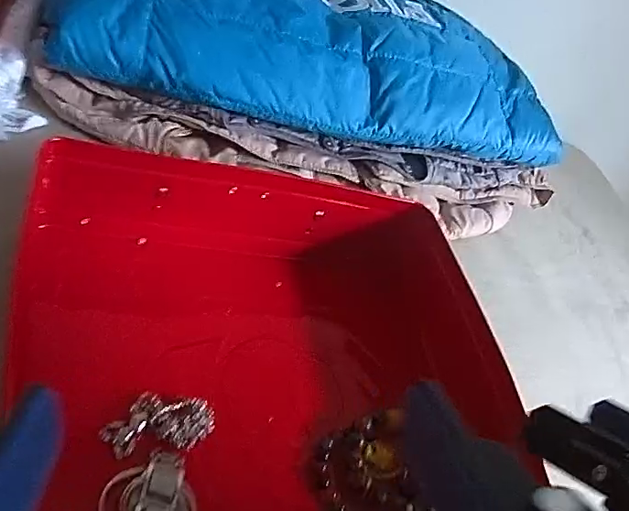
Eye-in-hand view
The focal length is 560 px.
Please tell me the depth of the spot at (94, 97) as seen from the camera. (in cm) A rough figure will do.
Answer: About 39 cm from the camera.
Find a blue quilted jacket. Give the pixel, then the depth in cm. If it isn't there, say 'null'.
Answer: (285, 34), 40 cm
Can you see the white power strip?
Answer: no
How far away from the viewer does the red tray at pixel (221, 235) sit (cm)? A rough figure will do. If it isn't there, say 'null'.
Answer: I'd say 35 cm.
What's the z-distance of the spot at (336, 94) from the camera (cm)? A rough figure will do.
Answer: 42 cm, roughly.
